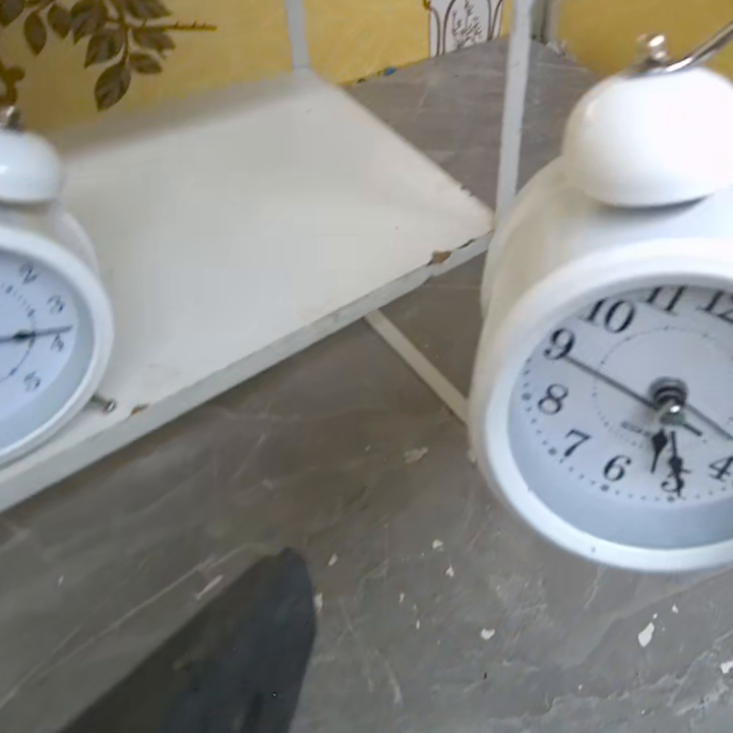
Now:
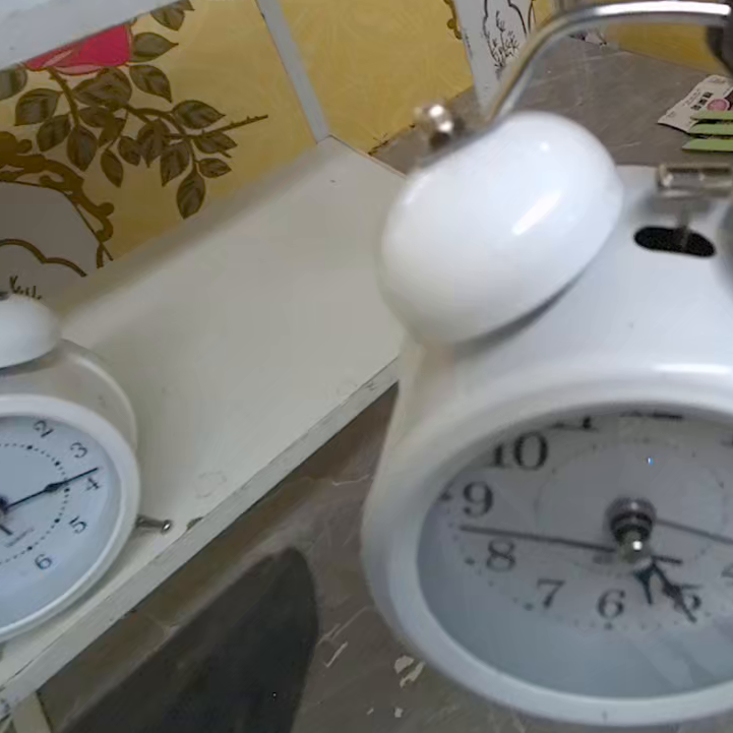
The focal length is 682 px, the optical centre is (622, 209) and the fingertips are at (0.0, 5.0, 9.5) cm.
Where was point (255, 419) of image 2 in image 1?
[212, 322]
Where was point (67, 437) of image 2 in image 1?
[49, 288]
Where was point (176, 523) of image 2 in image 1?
[120, 405]
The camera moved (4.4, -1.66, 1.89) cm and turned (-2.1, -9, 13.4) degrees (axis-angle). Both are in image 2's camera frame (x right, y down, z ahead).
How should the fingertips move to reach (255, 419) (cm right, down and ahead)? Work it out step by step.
Same point in image 1: (212, 322)
Lens distortion: small
Without the rotation = (212, 322) rotated by (2.1, 9, -13.4) degrees = (378, 362)
Parallax in x = 378 - 255 = 123 px
Pixels from centre = 378 - 622 = -244 px
Depth = (focal length × move right - pixels from centre × move ahead) / parallax = (682 × 4.4 - (-244) × 1.89) / 123 = (3000.8 - (-461.16)) / 123 = 3461.96 / 123 = 28.1 cm
Right of the camera ≈ -15.1 cm
Down from the camera ≈ 8.1 cm
From the fingertips = (right, down, depth) - fingertips = (-15.1, 8.1, 28.1) - (0.0, 5.0, 9.5) = (-15.1, 3.1, 18.6) cm
Would closing now pinch that exact spot? no
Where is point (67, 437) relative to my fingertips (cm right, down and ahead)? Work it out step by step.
Same point in image 1: (49, 288)
Lens distortion: small
Without the rotation = (49, 288) rotated by (2.1, 9, -13.4) degrees = (240, 361)
Parallax in x = 240 - 67 = 173 px
Pixels from centre = 240 - 622 = -382 px
Depth = (focal length × move right - pixels from centre × move ahead) / parallax = (682 × 4.4 - (-382) × 1.89) / 173 = (3000.8 - (-721.98)) / 173 = 3722.78 / 173 = 21.5 cm
Right of the camera ≈ -17.6 cm
Down from the camera ≈ 6.8 cm
From the fingertips = (right, down, depth) - fingertips = (-17.6, 6.8, 21.5) - (0.0, 5.0, 9.5) = (-17.6, 1.8, 12.0) cm
Would closing now pinch that exact spot? no
